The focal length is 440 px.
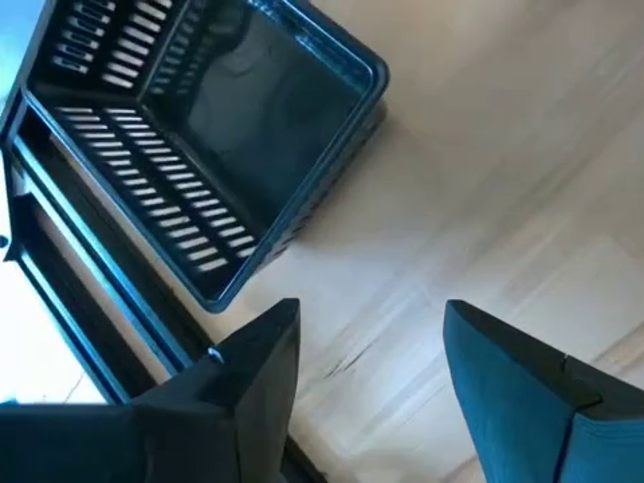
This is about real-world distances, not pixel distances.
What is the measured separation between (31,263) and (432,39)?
277 mm

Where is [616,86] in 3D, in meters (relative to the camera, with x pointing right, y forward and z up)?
(0.103, 0.147, 0.054)

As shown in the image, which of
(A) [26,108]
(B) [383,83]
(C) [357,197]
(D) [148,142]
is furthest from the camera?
(A) [26,108]

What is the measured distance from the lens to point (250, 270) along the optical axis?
165 millimetres

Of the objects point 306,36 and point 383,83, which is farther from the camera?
point 306,36

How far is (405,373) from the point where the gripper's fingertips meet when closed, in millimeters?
95

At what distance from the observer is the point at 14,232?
28.6 cm

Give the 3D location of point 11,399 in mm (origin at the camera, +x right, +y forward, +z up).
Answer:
(-239, 341, -121)

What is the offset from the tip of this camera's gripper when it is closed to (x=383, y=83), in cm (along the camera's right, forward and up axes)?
(0.4, 2.2, 6.8)

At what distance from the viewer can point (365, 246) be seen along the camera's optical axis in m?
0.196

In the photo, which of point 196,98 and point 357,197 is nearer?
point 357,197

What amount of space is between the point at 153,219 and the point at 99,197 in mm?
109

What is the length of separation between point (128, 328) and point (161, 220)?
11.1cm

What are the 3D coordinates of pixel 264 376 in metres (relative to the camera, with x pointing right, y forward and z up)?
(-0.009, 0.071, -0.022)

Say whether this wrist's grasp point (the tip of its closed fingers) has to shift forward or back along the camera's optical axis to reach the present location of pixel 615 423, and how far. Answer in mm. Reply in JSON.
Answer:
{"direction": "back", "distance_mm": 59}

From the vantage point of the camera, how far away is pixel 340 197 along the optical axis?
0.200 meters

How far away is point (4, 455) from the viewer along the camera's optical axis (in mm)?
36

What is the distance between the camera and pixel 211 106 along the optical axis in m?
0.229

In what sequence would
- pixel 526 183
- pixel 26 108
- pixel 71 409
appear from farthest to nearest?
pixel 26 108 → pixel 526 183 → pixel 71 409

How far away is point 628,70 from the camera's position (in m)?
0.145

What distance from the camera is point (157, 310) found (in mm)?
241

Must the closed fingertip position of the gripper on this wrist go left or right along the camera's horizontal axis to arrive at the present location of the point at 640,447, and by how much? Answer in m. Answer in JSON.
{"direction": "right", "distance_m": 0.020}

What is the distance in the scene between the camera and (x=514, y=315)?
0.556 feet

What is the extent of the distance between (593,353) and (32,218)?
0.332 metres

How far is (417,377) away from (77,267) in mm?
229

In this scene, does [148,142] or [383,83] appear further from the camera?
[148,142]

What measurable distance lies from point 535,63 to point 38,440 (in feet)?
0.591
